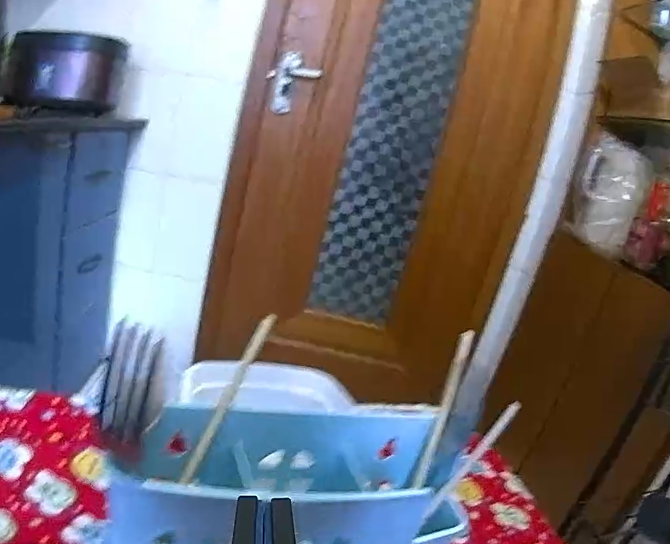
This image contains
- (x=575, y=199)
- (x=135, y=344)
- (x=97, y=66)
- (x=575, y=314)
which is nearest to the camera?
(x=135, y=344)

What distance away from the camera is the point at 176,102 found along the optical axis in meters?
1.29

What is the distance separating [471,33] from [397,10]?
0.22 metres

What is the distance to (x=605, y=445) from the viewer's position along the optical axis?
88.0cm

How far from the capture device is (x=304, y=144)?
1.33m

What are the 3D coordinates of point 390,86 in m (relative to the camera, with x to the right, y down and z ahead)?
(0.163, -0.523, 1.313)

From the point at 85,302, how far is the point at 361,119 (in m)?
0.89

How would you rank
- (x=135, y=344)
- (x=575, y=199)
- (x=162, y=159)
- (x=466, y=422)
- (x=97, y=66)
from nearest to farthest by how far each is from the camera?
(x=135, y=344) → (x=466, y=422) → (x=97, y=66) → (x=575, y=199) → (x=162, y=159)

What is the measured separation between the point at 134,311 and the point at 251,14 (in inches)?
37.74

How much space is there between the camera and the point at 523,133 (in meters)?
1.37

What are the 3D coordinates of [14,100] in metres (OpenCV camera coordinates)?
(-0.714, -0.449, 0.943)

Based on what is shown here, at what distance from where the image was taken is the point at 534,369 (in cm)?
122.4

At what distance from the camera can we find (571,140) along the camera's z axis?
4.379 ft

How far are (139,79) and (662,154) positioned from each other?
139.6 centimetres

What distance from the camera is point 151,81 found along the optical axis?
4.153 ft

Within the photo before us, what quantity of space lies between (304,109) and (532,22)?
0.75 metres

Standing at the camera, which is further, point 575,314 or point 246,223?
point 246,223

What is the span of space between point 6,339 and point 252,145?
0.81m

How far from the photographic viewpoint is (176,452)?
0.741ft

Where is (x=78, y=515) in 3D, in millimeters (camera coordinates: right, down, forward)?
(-178, 164, 280)

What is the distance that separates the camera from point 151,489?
163 millimetres

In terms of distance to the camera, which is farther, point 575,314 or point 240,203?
point 240,203

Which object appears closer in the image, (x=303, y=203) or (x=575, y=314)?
(x=575, y=314)
